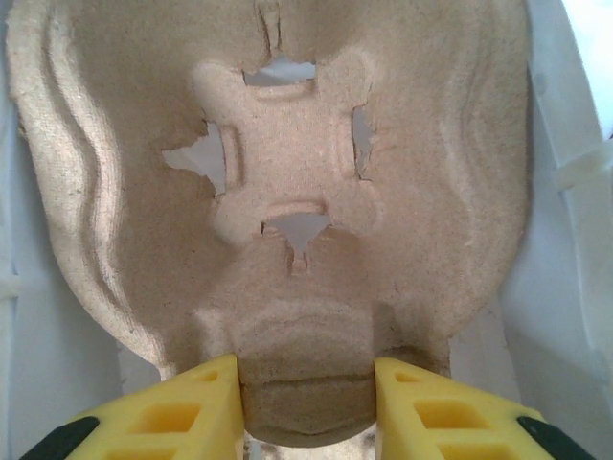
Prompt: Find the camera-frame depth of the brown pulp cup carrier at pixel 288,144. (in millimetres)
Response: 100

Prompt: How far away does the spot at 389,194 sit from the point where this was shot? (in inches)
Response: 4.0

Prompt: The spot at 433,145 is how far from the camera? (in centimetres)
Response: 8.9

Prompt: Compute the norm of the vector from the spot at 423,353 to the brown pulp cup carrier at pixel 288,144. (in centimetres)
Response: 6.5

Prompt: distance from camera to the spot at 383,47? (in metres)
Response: 0.089

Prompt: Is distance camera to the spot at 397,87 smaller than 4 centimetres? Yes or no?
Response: no

